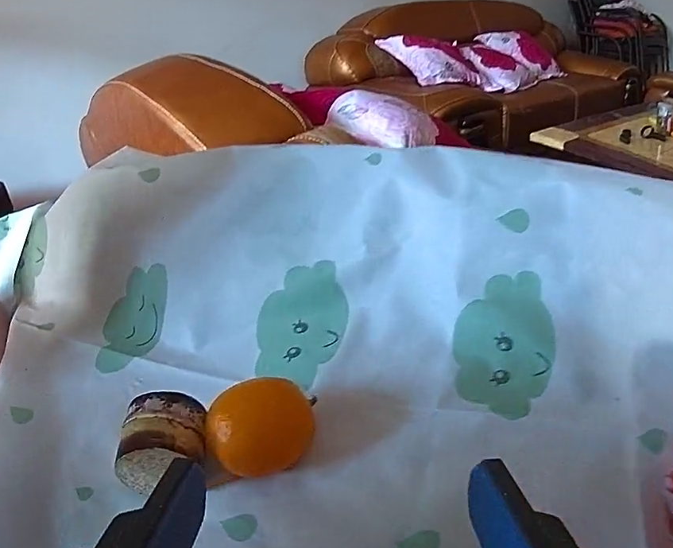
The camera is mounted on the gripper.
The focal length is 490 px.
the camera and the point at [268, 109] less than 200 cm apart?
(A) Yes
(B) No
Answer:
A
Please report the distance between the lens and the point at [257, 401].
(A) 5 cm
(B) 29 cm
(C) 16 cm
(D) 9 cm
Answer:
C
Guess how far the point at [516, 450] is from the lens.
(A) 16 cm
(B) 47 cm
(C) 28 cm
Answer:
A
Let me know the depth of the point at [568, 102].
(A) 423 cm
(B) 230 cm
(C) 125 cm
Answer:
B
